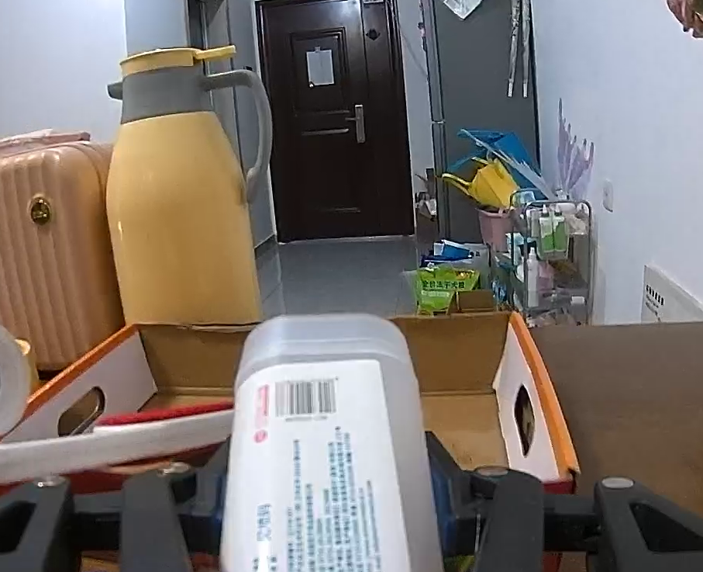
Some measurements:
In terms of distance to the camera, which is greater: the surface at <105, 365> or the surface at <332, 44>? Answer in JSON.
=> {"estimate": "surface at <332, 44>"}
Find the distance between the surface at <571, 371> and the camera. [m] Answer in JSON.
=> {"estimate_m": 0.49}
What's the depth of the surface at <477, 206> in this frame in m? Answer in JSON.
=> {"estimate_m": 2.82}
